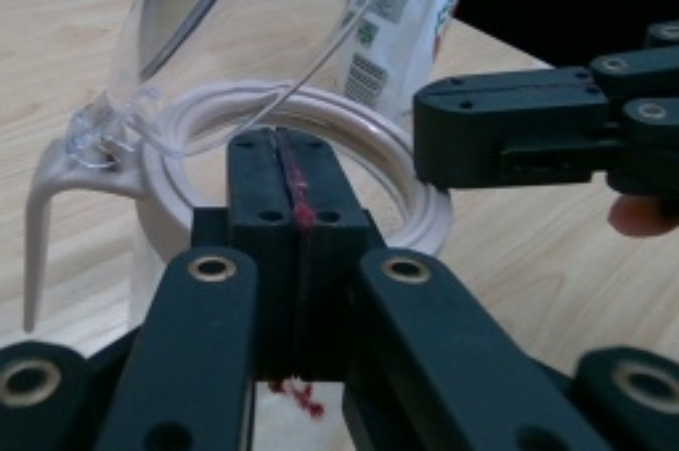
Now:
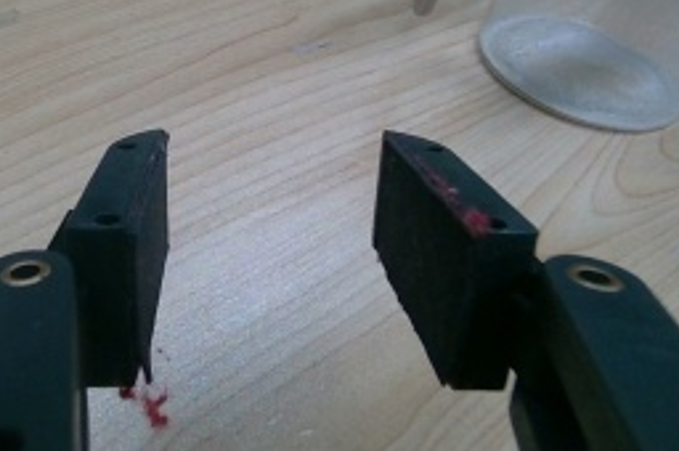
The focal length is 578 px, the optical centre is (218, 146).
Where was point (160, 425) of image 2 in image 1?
out of view
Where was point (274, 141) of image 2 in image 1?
out of view
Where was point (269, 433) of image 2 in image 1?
out of view
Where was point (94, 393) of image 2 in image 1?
out of view
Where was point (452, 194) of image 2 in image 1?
on the gripper
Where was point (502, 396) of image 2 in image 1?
out of view
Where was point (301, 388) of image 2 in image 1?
out of view
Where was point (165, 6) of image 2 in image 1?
out of view
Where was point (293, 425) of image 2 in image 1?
out of view
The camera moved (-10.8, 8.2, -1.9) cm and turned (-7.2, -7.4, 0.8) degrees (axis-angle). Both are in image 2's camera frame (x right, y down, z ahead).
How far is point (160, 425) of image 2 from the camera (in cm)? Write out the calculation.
In image 1: out of view, so can't triangulate
Depth ≈ 12.3 cm
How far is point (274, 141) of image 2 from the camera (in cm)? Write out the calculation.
In image 1: out of view, so can't triangulate
Depth ≈ 18.8 cm
